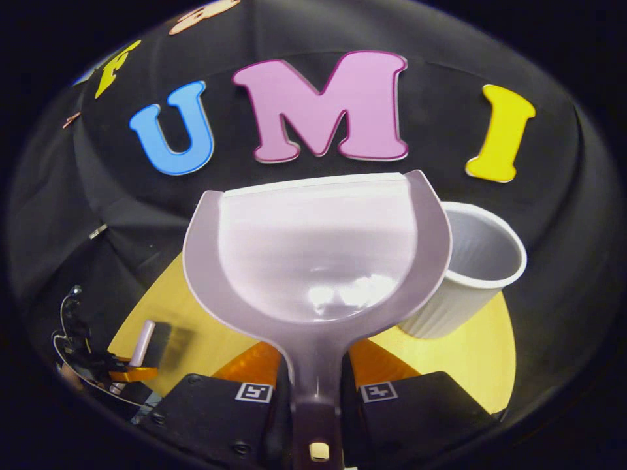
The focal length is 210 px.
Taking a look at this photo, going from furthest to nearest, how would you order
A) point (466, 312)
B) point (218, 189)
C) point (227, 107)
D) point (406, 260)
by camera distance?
point (218, 189) → point (227, 107) → point (466, 312) → point (406, 260)

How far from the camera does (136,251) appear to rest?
66.0 centimetres

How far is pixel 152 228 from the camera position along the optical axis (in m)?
0.644

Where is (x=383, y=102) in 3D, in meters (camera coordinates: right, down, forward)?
(0.114, -0.248, 0.265)

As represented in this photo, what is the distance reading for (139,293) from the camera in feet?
2.324

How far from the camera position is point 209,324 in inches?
15.40

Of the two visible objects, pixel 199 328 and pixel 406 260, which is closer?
pixel 406 260

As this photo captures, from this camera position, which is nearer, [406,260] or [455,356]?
[406,260]

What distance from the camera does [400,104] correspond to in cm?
26.1

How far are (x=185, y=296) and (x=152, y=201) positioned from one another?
15.76 inches

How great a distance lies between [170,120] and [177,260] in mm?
478

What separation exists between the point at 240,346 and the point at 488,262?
490 millimetres

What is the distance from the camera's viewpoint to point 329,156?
1.238 feet

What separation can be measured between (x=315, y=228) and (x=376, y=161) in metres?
0.276

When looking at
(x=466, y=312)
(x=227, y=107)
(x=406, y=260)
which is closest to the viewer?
(x=406, y=260)

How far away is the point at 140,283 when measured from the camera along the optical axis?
71.6 cm

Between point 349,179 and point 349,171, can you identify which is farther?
point 349,171

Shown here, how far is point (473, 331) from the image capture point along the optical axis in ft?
0.994

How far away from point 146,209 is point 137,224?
9.8 centimetres

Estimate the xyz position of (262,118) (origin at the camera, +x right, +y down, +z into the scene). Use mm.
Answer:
(-95, -248, 328)

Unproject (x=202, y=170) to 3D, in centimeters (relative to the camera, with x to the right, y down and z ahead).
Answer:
(-27.9, -18.5, 45.1)

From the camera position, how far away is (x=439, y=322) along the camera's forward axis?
0.253 metres

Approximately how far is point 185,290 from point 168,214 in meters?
0.336
